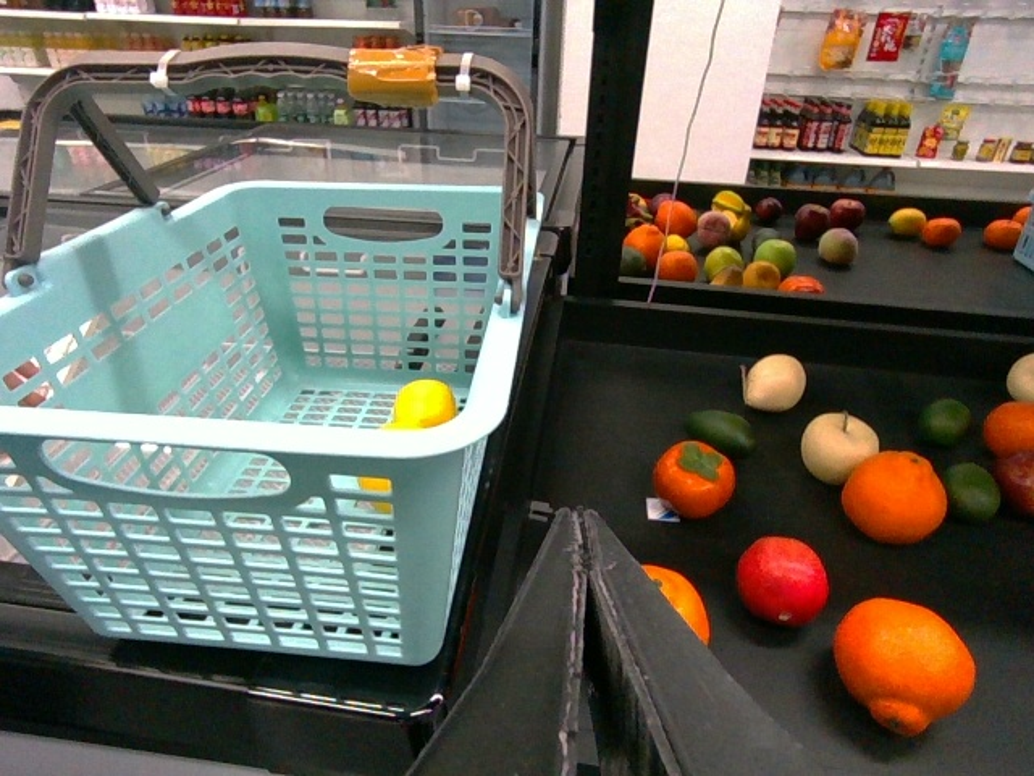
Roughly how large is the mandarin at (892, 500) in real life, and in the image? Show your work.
Real size ≈ 9.5 cm
Endpoints: (862, 531), (929, 464)
Size in the image = sqrt((929 - 862)^2 + (531 - 464)^2) = 95 px
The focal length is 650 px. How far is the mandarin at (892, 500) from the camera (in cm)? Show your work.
Depth = focal length * real size / size in the image = 650 * 9.5 / 95 = 65.0 cm
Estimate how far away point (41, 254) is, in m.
0.350
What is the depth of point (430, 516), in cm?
26.2
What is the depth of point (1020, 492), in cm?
70.2
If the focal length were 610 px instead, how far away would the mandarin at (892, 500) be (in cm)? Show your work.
Depth = focal length * real size / size in the image = 610 * 9.5 / 95 = 61.0 cm
